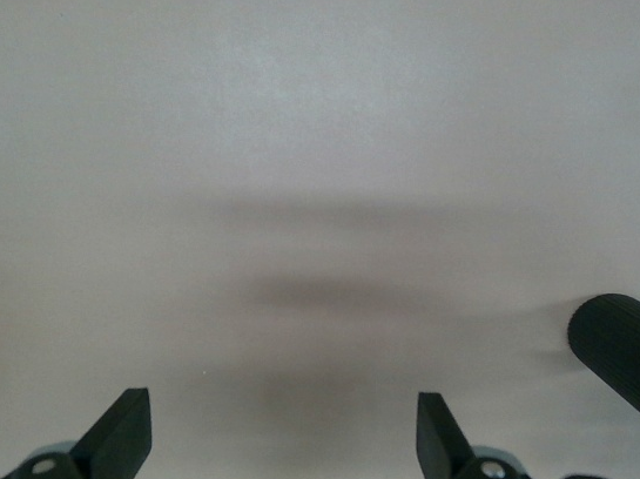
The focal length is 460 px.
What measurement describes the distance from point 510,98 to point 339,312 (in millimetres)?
301

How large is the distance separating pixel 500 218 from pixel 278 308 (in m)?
0.272

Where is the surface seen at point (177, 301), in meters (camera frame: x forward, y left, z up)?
(0.523, 0.164, -0.071)

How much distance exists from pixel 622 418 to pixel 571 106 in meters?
0.395

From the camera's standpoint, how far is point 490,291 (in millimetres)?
529

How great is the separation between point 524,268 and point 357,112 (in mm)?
262

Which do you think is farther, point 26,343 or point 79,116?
point 26,343

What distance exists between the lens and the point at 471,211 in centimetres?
50.8

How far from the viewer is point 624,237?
1.700 feet

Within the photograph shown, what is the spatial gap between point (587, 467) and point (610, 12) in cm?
54.6

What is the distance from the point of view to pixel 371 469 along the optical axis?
0.579 metres

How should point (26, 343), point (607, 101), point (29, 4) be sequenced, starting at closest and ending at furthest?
1. point (29, 4)
2. point (607, 101)
3. point (26, 343)

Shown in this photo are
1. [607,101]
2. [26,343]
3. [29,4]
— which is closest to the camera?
[29,4]

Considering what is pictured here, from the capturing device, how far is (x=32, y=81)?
467mm

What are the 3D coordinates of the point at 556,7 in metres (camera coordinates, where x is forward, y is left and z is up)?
(0.463, -0.243, 0.239)

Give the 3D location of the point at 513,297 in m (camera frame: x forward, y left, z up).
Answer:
(0.531, -0.227, -0.068)

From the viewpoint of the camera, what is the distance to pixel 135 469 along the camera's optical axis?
0.140m

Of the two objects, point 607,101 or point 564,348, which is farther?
point 564,348

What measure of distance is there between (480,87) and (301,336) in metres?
0.340

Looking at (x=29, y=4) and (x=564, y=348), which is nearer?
(x=29, y=4)

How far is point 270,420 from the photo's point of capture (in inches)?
22.04

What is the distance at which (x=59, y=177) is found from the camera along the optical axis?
49.0 cm

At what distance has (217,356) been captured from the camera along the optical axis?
53.9 centimetres
